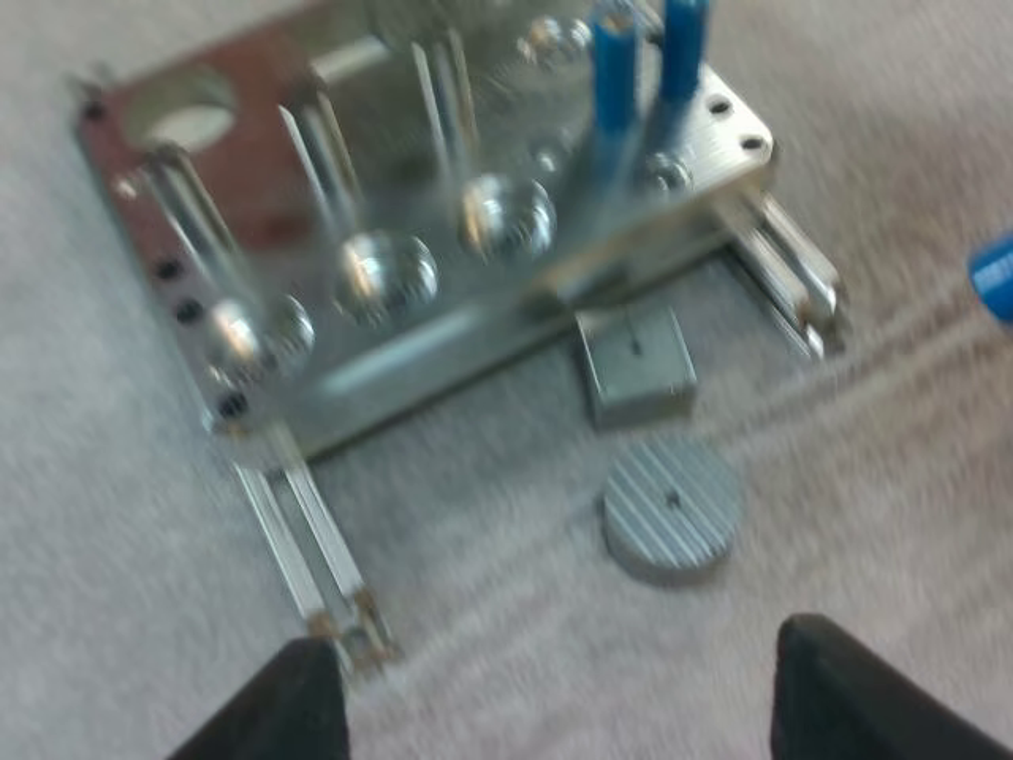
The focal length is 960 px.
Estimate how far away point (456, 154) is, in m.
0.390
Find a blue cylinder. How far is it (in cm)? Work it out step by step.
Location: (681, 79)
Endpoints: (664, 50), (703, 53)
Apparent span = √((703 - 664)² + (53 - 50)²) = 39 px
Actual span ≈ 1.6 cm
Depth = focal length × actual span / apparent span = 960 × 1.6 / 39 = 39.4 cm
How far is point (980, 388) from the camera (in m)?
0.390
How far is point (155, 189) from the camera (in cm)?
34.6
